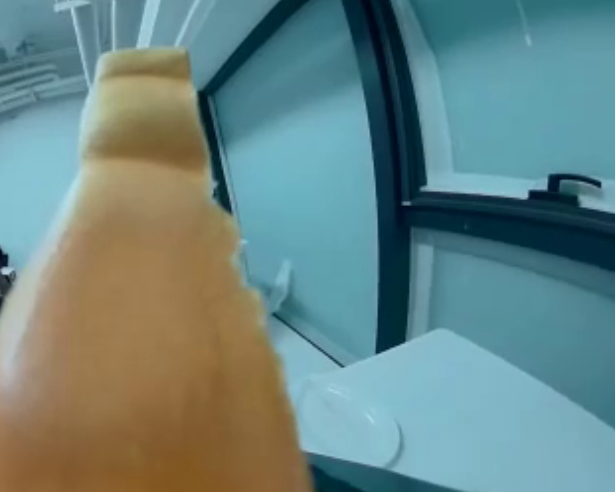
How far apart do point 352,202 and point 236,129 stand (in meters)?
1.137

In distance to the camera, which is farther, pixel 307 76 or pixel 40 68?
pixel 40 68

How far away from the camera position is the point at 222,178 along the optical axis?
232.6 cm

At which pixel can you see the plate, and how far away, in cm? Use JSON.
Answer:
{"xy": [347, 425], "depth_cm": 33.7}

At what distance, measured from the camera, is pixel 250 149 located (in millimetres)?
1935

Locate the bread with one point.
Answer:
[139,459]

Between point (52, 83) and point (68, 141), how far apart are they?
72.8cm

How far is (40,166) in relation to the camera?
8.883 feet

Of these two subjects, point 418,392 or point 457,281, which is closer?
point 418,392

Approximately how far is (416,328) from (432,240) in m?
0.331

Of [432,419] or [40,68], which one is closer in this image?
[432,419]

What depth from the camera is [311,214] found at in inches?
61.68

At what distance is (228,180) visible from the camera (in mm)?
2323

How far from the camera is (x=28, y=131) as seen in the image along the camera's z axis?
2.577m

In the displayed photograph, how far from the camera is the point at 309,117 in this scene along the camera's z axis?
4.524 feet

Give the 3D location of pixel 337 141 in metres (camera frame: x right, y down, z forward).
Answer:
(0.132, -0.425, 1.286)

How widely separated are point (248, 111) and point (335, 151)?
79.7 centimetres

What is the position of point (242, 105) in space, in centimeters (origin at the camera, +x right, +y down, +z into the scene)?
(-35.9, -89.2, 184.7)

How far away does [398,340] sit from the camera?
1136 mm
